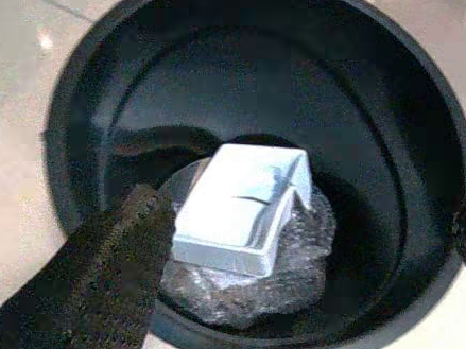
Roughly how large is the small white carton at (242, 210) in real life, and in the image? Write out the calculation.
Physical size: about 12.0 cm
Opposite edges: (234, 273), (252, 145)
Apparent size = sqrt((252 - 234)^2 + (273 - 145)^2) = 129 px
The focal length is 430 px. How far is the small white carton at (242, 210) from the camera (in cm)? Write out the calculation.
Distance = focal length * physical size / apparent size = 430 * 12.0 / 129 = 40.0 cm
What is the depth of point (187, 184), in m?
0.431
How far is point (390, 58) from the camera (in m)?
0.288
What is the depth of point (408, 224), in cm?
28.9
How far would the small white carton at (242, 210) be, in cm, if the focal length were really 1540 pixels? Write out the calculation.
Distance = focal length * physical size / apparent size = 1540 * 12.0 / 129 = 143.3 cm
